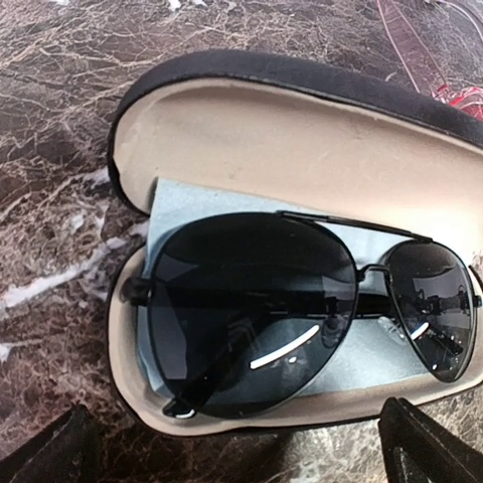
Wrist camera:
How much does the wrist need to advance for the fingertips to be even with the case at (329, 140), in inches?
The case at (329, 140) is 0.7 in ahead.
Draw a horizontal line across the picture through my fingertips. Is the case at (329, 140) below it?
No.
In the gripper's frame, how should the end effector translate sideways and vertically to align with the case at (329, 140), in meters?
The alignment correction needed for the case at (329, 140) in the gripper frame is 0.020 m right and 0.078 m up.
